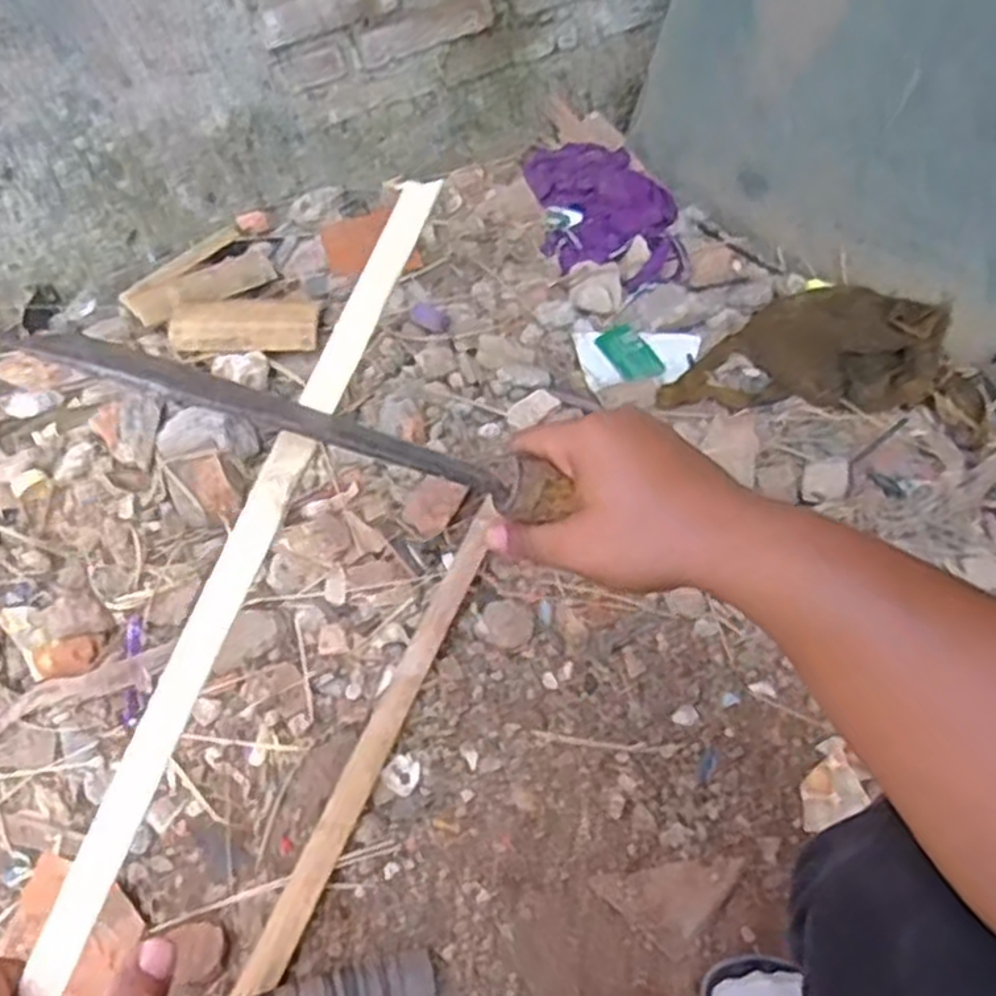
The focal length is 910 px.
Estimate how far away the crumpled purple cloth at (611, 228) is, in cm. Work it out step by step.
Edges: (540, 250), (682, 250)
Physical size: about 21.3 cm
Apparent size = 682 - 540 = 142 px
Distance = focal length * physical size / apparent size = 910 * 21.3 / 142 = 136.5 cm
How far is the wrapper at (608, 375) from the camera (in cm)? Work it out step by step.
Edges: (575, 351), (699, 351)
Physical size: about 16.2 cm
Apparent size = 699 - 575 = 124 px
Distance = focal length * physical size / apparent size = 910 * 16.2 / 124 = 118.9 cm
